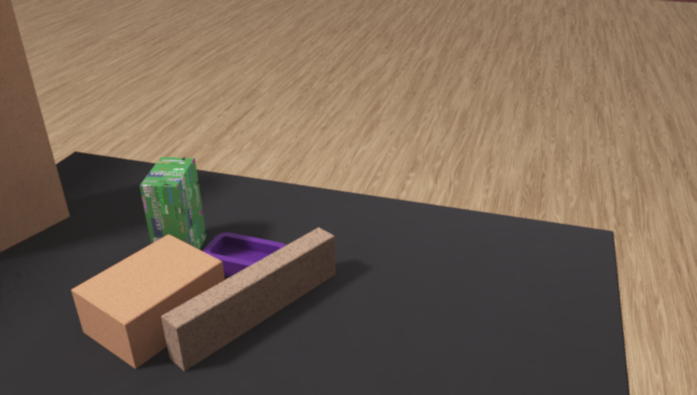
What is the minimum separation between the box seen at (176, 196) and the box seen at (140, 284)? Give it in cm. approximately 0.9 centimeters
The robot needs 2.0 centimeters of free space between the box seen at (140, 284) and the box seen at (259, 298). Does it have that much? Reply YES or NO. NO
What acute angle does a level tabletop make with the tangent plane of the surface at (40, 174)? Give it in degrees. approximately 90°
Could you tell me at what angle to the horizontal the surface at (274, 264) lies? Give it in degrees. approximately 1°
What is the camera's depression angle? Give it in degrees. approximately 31°
